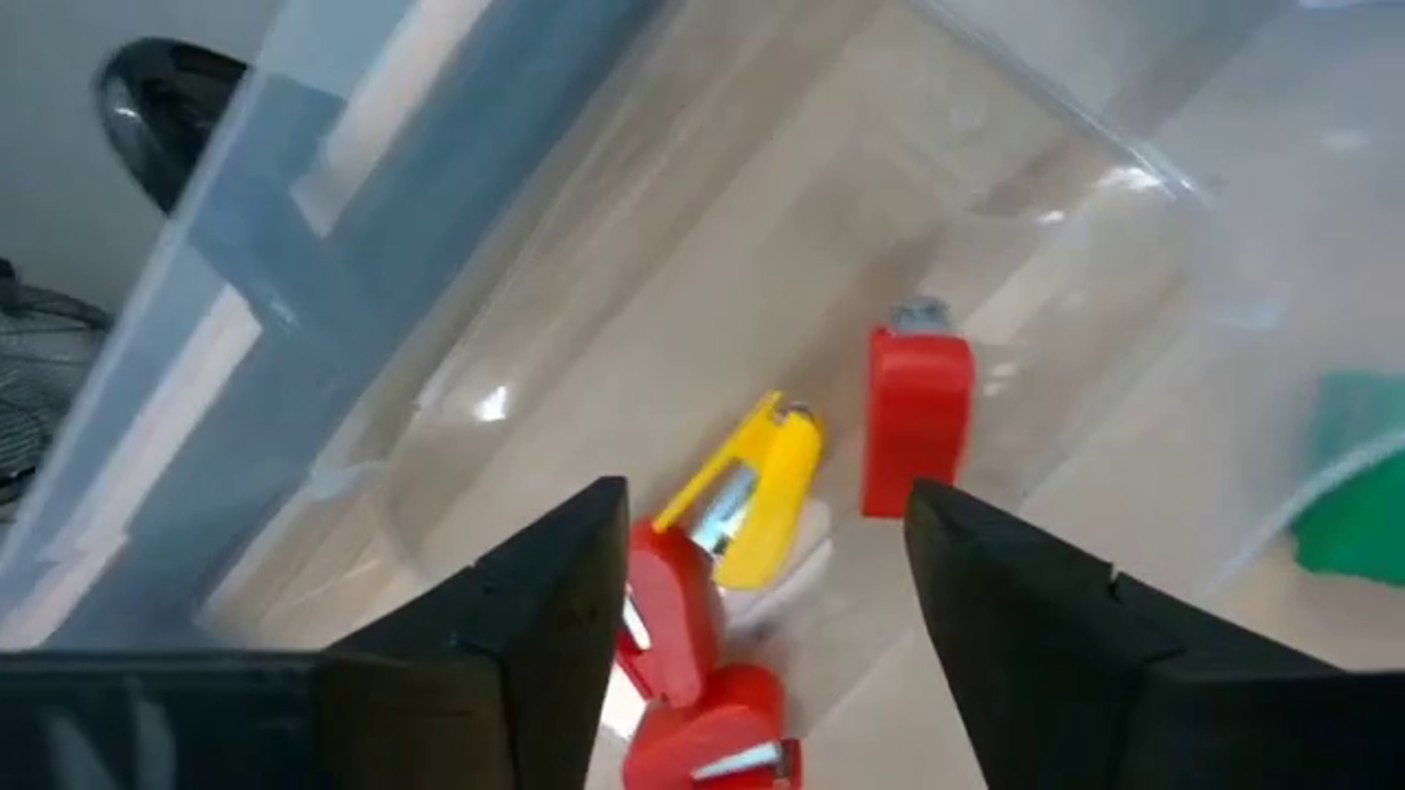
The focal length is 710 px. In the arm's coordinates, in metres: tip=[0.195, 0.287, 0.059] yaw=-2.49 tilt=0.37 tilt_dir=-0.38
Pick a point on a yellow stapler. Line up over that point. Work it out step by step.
Yellow stapler: pixel (754, 488)
Where the gripper would land: (791, 492)
Offset right in the image: about -0.008 m
Offset up in the image: about 0.001 m
Image right, in the arm's axes = (cos(yaw), sin(yaw)) = (cos(-2.49), sin(-2.49)) = (-0.795, -0.606)
Image up, in the arm's axes = (-sin(yaw), cos(yaw)) = (0.606, -0.795)
Move = offset right * image right + offset up * image up = -0.008 * (-0.795, -0.606) + 0.001 * (0.606, -0.795) = (0.007, 0.004) m
Goal = tip + move = (0.195, 0.287) + (0.007, 0.004) = (0.202, 0.291) m
Length of the move = sqrt(0.007^2 + 0.004^2) = 0.008 m
Lined up before the move (within 0.02 m)? 0.008 < 0.02, so yes
